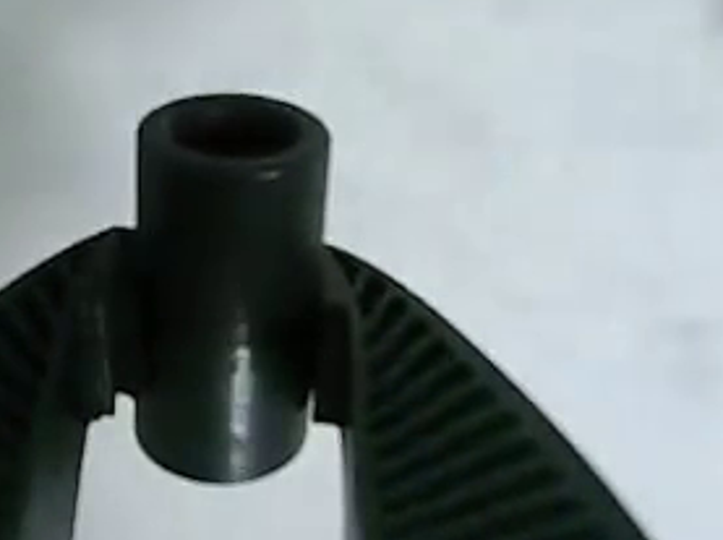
Input: Quick check: width of the black sleeve? Use mm.
Output: 21 millimeters
Input: How long is the black sleeve?
(1) 41 millimeters
(2) 20 millimeters
Output: 1
Input: How much distance separates the camera from the black sleeve?
(1) 112 millimeters
(2) 182 millimeters
(3) 294 millimeters
Output: 1
